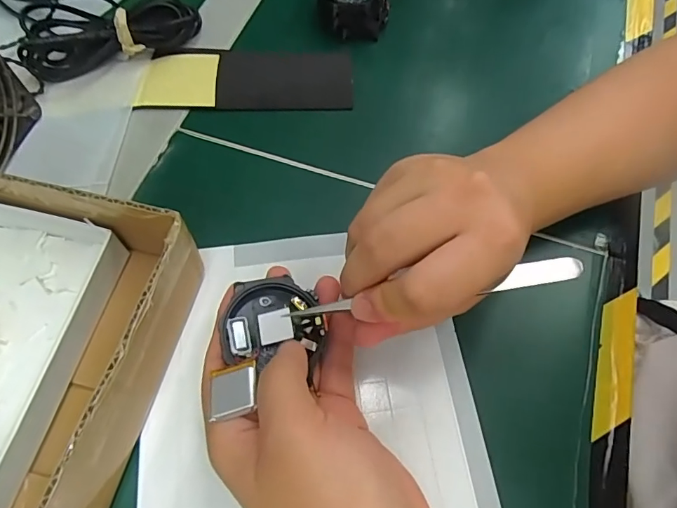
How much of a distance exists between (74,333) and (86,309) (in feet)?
0.044

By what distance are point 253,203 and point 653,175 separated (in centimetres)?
23.8

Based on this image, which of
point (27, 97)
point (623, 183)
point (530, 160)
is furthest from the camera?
point (27, 97)

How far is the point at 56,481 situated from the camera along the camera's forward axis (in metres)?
0.166

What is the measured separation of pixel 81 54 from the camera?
13.22 inches

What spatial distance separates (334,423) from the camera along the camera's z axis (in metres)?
0.167

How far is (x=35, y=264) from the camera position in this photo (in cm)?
24.6

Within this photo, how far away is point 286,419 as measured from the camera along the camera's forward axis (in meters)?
0.165

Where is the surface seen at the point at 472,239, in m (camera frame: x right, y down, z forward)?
(0.051, -0.005, 0.176)

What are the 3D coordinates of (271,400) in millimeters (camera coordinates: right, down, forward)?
(-26, 56, 175)

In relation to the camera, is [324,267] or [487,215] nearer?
[487,215]

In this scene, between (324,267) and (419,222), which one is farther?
(324,267)

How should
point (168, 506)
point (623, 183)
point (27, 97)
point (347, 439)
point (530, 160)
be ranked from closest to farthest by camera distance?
point (347, 439)
point (168, 506)
point (530, 160)
point (623, 183)
point (27, 97)

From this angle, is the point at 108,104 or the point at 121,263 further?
the point at 108,104

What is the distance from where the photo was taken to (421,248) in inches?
7.12

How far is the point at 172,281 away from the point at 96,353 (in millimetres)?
64

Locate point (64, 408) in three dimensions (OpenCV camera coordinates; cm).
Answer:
(-13.4, 7.5, 22.6)

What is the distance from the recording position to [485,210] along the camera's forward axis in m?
0.178

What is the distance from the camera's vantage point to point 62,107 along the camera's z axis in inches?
12.82

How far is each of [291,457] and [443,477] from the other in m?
0.101

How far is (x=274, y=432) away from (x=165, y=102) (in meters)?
0.246

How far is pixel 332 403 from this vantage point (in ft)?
0.714

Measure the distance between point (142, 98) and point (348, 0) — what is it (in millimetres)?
163
